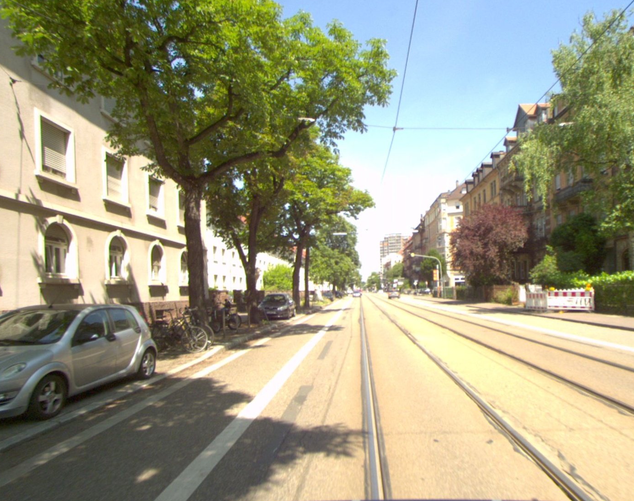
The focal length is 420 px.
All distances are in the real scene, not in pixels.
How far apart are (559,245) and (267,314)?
22330 mm

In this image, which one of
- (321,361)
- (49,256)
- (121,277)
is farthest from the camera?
(121,277)

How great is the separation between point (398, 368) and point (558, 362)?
355cm

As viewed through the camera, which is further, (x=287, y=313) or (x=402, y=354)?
(x=287, y=313)

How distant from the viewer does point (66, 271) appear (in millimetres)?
13701

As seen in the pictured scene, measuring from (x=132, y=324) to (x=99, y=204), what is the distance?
9025 mm

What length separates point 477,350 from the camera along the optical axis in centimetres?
1065

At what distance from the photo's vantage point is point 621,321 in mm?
15746

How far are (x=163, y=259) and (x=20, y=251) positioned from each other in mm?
7950

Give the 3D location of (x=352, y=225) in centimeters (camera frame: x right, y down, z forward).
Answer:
(687, -433, 7572)

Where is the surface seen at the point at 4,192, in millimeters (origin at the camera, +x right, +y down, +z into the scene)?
(-7805, -1401, 11581)

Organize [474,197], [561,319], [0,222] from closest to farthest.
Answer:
[0,222] → [561,319] → [474,197]

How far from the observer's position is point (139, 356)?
7823mm

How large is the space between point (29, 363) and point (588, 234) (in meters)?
31.8

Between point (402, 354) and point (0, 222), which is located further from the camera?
point (0, 222)

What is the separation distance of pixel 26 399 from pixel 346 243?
237 feet

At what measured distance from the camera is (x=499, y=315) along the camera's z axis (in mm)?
23110

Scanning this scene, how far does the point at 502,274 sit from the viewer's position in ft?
109

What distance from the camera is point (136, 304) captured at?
17139 millimetres

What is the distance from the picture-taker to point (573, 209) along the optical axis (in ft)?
103

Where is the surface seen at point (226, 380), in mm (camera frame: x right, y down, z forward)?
(-1727, 2579, 8186)

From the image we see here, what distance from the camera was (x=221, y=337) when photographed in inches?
600
